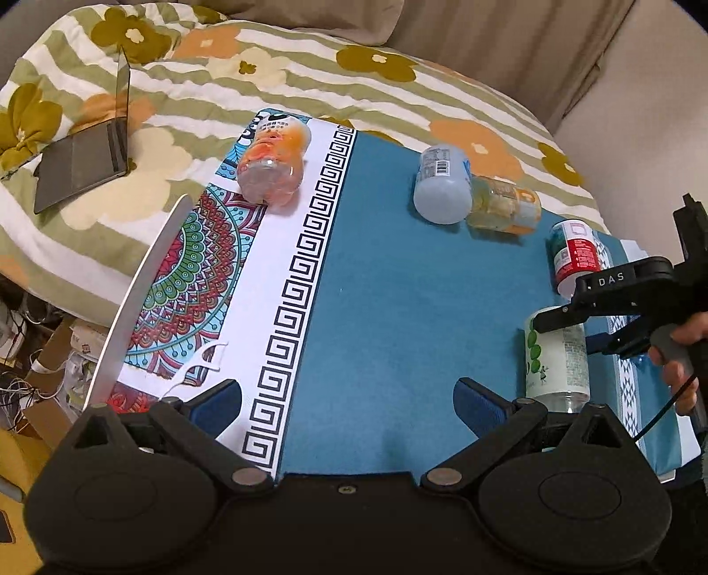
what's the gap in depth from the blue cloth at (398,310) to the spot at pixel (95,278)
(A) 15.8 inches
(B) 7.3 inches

B

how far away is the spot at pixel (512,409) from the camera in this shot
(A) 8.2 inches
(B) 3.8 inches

B

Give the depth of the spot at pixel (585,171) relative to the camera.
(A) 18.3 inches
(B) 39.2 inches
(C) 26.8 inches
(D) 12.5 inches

B

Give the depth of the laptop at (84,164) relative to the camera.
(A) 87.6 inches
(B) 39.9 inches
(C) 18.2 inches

C

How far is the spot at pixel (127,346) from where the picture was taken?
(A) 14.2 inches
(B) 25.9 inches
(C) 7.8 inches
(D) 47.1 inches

C

